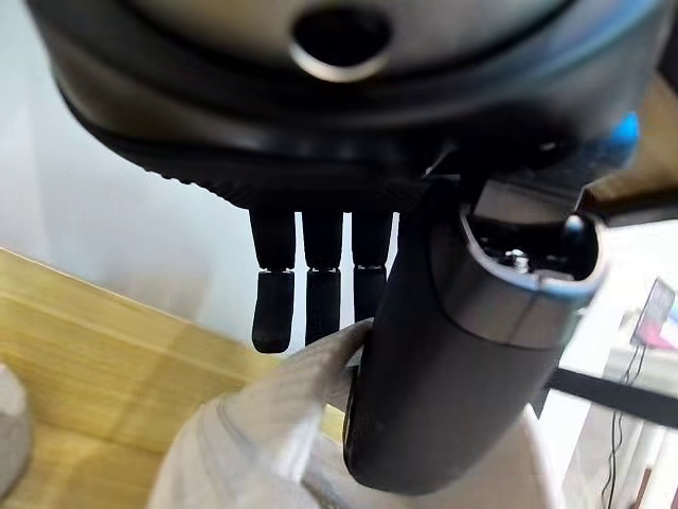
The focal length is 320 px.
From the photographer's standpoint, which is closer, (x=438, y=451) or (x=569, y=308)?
(x=569, y=308)

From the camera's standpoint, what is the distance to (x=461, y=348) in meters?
0.060

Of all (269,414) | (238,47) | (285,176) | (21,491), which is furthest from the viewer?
(21,491)

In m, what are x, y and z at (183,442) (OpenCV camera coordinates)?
(-0.046, 0.047, 0.088)

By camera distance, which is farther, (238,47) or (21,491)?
(21,491)

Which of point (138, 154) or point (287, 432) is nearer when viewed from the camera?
point (138, 154)

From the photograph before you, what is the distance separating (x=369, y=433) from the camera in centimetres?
8.2

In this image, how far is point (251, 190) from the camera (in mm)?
79

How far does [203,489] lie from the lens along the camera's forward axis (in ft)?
0.264

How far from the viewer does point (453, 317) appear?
0.057 meters

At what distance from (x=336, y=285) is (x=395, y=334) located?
0.302 feet

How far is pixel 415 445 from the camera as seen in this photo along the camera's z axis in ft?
0.254

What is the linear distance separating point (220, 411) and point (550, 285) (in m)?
0.089

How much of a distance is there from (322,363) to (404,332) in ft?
0.119

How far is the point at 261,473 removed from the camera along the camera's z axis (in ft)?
0.263

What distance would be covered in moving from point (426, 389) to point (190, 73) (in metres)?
0.068

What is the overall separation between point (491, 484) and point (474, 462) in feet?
0.111

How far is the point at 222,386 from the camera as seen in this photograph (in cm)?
18.9

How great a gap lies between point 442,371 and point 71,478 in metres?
0.159

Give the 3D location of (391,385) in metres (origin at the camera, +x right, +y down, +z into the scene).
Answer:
(0.008, 0.026, 0.072)

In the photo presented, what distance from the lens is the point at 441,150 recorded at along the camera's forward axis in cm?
5.4

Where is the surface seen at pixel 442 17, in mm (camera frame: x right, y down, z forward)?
(10, -29, 38)

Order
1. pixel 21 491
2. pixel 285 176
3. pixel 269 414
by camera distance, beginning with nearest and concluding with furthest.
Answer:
1. pixel 285 176
2. pixel 269 414
3. pixel 21 491
